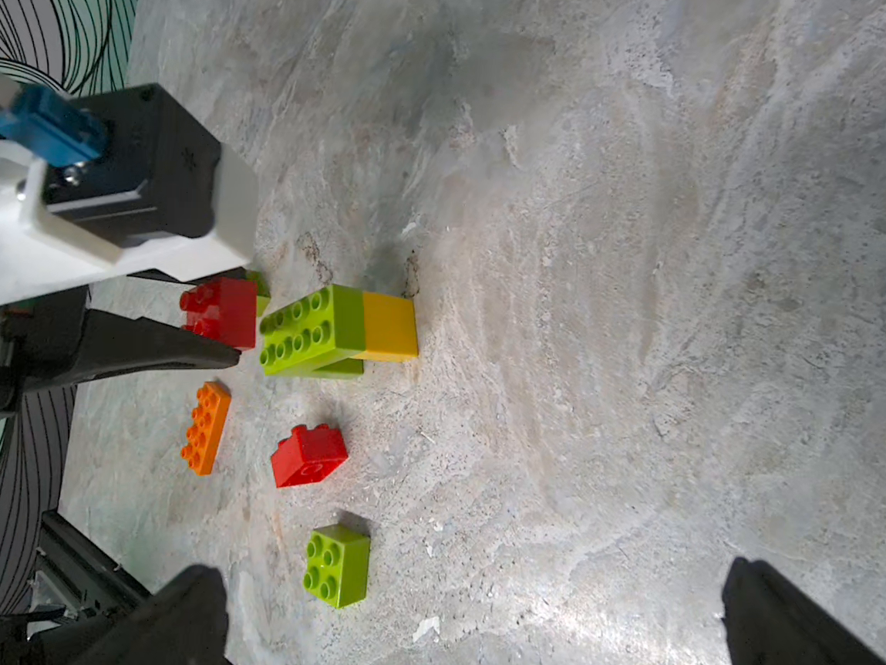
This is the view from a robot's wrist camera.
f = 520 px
Along the tool axis, the small lime green brick seen at (335, 581) sits beyond the tool tip by 12.8 cm.
Seen from the wrist camera, the small lime green brick seen at (335, 581) is offset from the fingertips by 7.3 cm left.
